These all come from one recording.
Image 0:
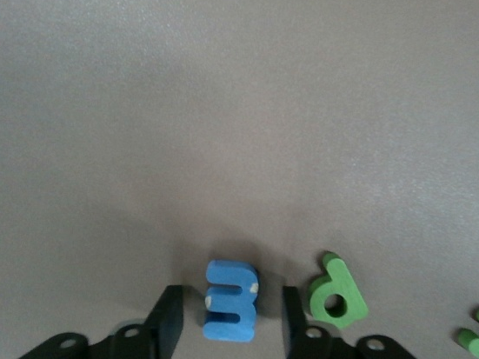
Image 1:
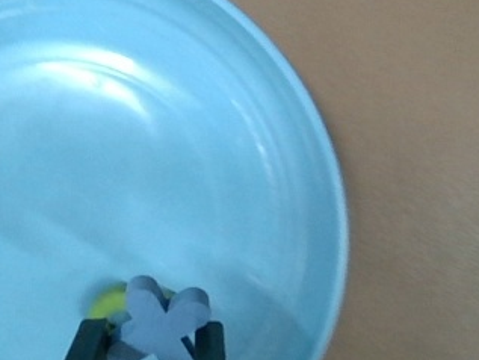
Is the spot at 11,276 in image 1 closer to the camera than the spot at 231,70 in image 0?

No.

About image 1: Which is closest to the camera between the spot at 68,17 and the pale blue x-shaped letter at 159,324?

The pale blue x-shaped letter at 159,324.

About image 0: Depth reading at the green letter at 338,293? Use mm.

149 mm.

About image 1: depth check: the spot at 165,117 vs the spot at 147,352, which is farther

The spot at 165,117.

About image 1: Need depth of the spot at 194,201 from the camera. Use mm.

212 mm.

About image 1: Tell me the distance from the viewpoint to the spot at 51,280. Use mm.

217 mm.

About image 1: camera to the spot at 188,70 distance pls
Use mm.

199 mm.

